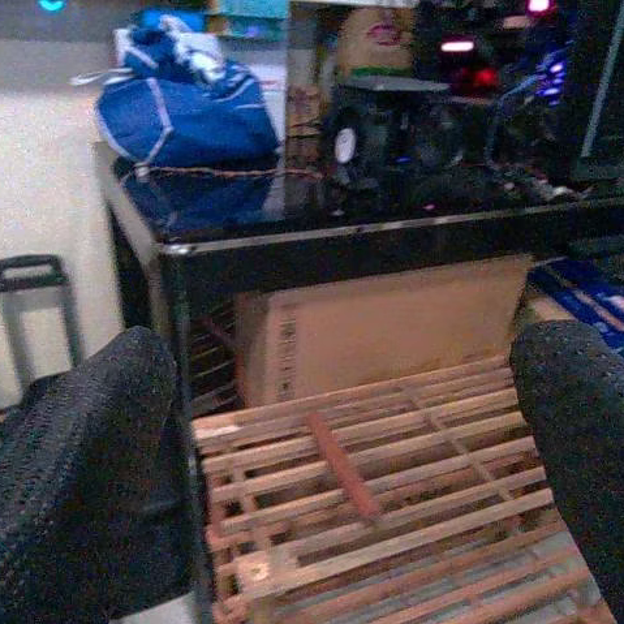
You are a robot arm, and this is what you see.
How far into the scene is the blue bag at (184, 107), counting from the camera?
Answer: 87.4 cm
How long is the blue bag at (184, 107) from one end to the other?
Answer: 30.2 cm
